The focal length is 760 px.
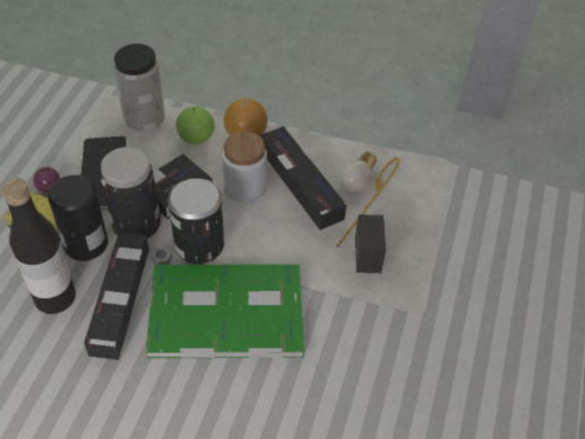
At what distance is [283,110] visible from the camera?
92.30 inches

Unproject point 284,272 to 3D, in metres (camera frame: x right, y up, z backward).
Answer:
(-0.012, -0.074, -1.076)

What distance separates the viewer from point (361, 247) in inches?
41.61

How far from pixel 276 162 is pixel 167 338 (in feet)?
1.14

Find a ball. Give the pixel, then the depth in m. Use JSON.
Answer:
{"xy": [45, 179], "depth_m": 1.143}

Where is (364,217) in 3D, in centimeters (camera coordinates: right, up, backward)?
(10.1, 0.3, -109.1)

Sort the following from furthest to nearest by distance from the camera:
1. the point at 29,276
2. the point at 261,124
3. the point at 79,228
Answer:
1. the point at 261,124
2. the point at 79,228
3. the point at 29,276

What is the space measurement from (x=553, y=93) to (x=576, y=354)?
156.6cm

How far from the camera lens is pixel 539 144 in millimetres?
2277

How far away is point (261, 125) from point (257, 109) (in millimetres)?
27

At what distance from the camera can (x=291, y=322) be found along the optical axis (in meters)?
1.02

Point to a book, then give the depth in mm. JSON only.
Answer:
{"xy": [226, 311], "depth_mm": 1031}

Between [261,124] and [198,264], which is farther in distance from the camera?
[261,124]

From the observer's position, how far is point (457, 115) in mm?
2350

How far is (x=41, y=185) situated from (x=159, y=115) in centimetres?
23.3

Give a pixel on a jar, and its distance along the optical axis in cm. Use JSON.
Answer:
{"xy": [139, 86], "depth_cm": 118.8}

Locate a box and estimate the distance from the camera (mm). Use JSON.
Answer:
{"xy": [370, 243], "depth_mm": 1061}

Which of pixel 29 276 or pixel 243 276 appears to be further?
pixel 243 276

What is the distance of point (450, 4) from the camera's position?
2714 mm

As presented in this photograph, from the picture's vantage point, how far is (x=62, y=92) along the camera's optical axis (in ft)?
4.36

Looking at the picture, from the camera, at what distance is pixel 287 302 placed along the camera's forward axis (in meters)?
1.04
